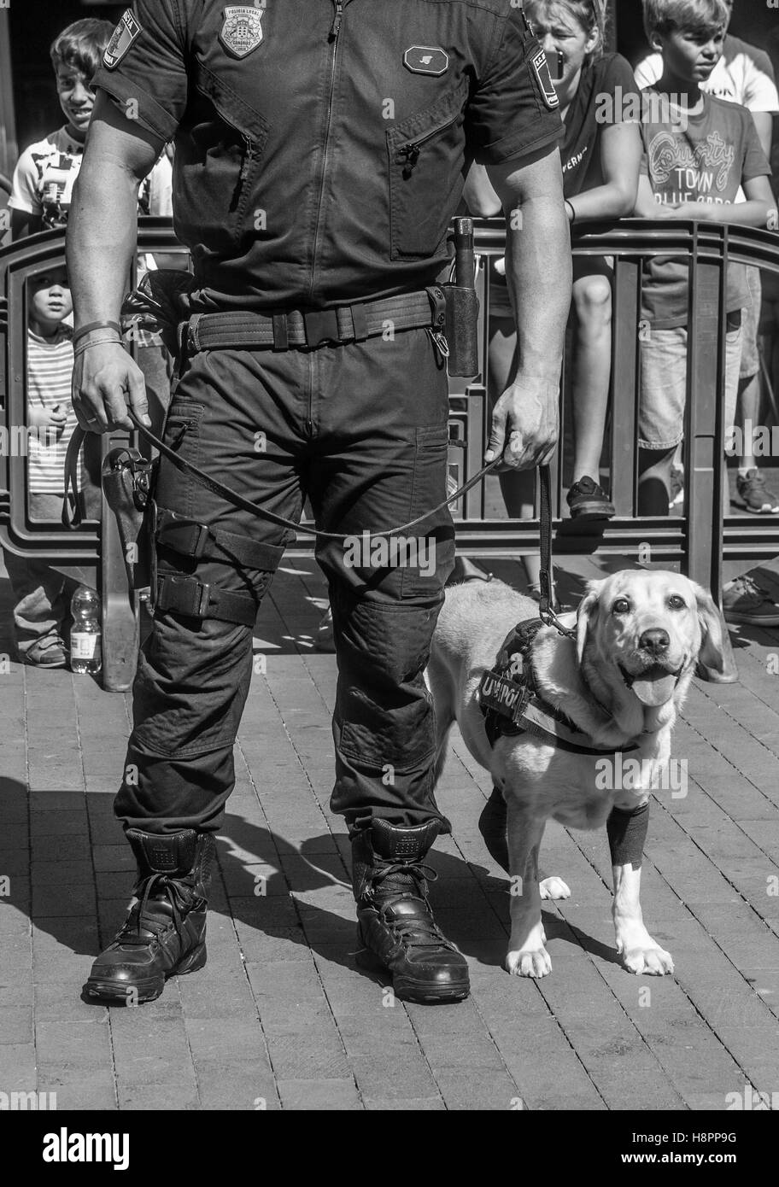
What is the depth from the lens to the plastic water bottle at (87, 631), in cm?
637.5
